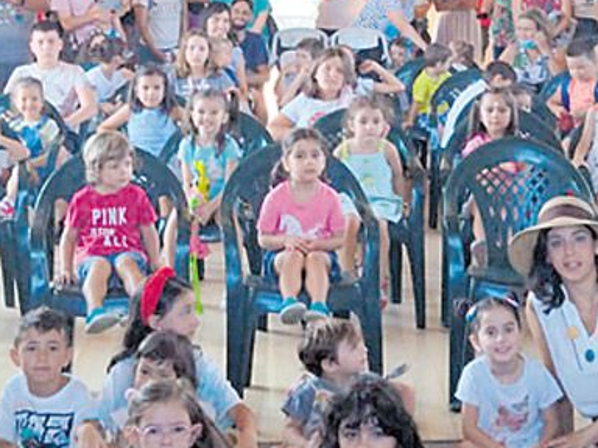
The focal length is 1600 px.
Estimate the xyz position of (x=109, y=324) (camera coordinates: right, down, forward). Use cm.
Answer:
(-58, 31, 495)

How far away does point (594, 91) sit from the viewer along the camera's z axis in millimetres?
7297

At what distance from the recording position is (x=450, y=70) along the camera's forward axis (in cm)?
819

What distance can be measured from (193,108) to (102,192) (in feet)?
3.74

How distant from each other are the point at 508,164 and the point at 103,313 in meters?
1.44

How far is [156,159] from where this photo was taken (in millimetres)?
5442

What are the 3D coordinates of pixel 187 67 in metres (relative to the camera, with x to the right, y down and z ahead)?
(-0.53, -0.74, 7.59)

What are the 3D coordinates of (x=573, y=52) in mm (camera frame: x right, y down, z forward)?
(1325, -830, 7702)

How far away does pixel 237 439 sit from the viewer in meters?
3.94

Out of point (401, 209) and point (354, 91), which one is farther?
point (354, 91)

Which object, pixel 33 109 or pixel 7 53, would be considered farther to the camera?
pixel 7 53

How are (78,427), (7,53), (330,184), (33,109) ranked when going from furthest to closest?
(7,53), (33,109), (330,184), (78,427)

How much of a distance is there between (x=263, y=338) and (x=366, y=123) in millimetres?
879

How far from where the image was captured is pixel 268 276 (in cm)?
500

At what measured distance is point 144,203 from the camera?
522 centimetres

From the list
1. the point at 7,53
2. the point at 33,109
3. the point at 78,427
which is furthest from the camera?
the point at 7,53

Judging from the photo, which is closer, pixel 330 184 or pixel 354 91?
pixel 330 184

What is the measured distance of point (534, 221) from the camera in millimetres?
5311

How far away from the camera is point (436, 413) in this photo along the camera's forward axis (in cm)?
488

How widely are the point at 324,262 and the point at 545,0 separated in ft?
19.5

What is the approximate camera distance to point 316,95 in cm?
738

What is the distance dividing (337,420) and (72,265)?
2.16m

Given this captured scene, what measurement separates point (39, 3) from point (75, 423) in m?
6.94
